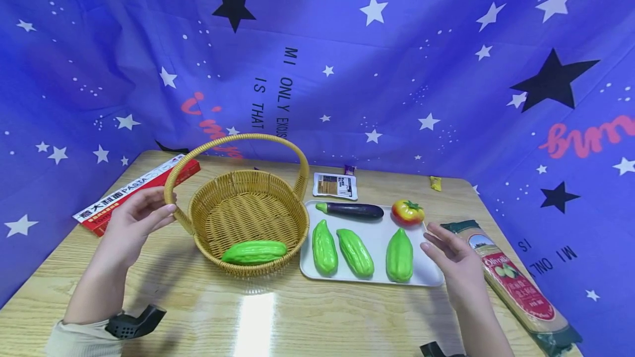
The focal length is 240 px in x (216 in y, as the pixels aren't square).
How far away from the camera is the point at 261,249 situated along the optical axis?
0.468 meters

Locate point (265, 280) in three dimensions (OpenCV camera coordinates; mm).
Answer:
(-83, 221, 479)

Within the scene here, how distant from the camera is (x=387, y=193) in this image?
694mm

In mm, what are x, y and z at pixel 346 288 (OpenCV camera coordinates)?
(79, 242, 485)

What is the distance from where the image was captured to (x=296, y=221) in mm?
573

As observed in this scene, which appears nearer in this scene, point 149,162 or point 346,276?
point 346,276

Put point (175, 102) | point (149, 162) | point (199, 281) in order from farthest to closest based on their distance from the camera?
point (149, 162) → point (175, 102) → point (199, 281)

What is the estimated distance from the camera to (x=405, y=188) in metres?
0.726

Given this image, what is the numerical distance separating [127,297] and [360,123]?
61.8 cm

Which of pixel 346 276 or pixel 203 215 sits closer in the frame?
pixel 346 276

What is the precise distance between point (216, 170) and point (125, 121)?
257 mm

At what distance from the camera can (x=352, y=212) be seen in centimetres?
58.7

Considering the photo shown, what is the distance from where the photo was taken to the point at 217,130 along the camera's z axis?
597 mm

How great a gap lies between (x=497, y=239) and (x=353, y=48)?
1.951ft

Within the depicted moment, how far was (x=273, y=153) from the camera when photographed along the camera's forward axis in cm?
70.1

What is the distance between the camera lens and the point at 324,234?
0.519 m

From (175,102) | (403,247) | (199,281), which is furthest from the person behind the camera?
(175,102)

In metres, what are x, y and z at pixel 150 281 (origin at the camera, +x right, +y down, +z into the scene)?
(-0.292, 0.214, 0.455)

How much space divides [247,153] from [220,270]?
0.367 meters

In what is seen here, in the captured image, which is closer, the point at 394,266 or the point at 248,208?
the point at 394,266

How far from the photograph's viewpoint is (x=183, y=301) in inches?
17.17

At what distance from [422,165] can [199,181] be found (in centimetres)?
64.5

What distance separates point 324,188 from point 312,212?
0.295 ft
